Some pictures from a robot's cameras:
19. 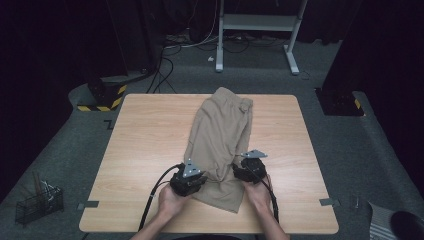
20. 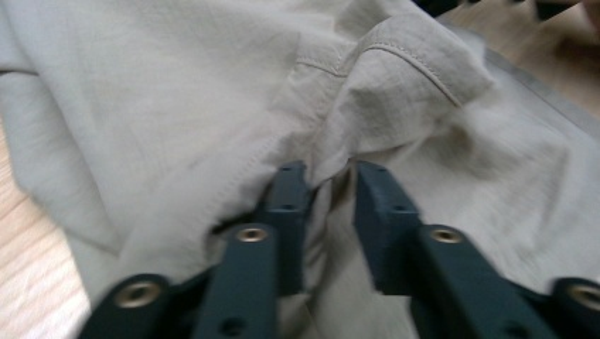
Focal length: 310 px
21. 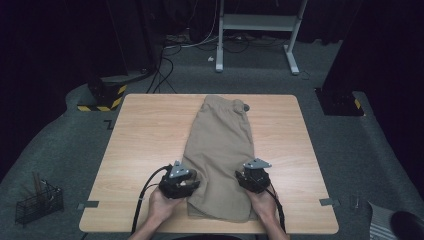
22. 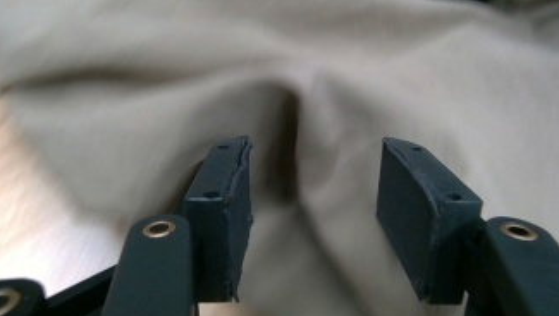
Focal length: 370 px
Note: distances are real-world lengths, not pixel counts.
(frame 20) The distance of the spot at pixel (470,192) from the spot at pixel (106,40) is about 7 inches.
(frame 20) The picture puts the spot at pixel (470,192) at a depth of 5 inches.
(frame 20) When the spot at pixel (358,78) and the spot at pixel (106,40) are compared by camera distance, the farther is the spot at pixel (106,40).
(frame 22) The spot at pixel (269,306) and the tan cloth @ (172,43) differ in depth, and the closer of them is the spot at pixel (269,306).
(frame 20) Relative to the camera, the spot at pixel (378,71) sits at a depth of 4 inches.
